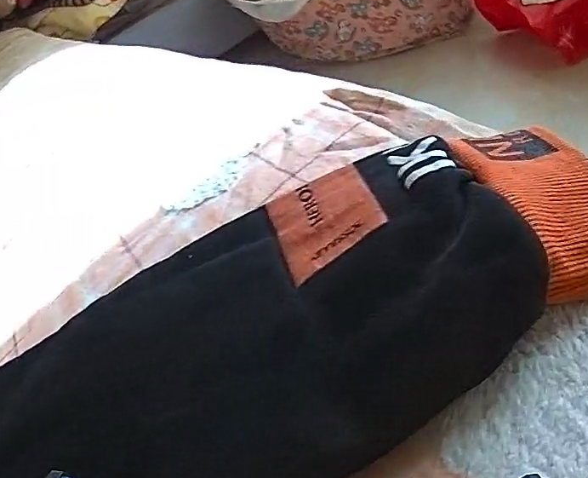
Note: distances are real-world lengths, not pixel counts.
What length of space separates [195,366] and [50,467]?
0.07m

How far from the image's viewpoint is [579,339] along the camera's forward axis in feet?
0.47

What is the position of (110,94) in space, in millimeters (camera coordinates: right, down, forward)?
(-163, -135, 440)

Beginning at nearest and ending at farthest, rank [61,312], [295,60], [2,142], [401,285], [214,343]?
[401,285], [214,343], [61,312], [2,142], [295,60]

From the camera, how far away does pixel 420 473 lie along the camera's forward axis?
13.3 cm

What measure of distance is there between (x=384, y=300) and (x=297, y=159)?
0.359 feet

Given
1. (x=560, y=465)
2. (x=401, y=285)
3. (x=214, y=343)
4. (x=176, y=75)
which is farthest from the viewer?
(x=176, y=75)

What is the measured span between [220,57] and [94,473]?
4.798 ft

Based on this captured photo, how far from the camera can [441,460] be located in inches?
5.26

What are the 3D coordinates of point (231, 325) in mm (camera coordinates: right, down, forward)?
(-22, 30, 181)

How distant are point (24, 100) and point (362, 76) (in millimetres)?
853

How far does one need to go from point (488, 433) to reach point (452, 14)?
4.263 ft

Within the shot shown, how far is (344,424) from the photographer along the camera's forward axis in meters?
0.14

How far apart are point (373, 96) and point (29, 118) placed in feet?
1.34

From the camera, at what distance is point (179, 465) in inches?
5.87

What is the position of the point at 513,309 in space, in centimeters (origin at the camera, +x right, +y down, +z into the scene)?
(6.2, 1.8, 13.7)

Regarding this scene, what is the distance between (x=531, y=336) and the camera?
0.15 metres

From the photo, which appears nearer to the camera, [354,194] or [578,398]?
[578,398]

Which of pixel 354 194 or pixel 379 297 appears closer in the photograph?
pixel 379 297

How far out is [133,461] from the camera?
0.509 feet

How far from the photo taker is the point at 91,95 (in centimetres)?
46.0

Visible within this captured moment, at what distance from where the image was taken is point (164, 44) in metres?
1.35

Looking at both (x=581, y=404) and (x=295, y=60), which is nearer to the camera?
(x=581, y=404)
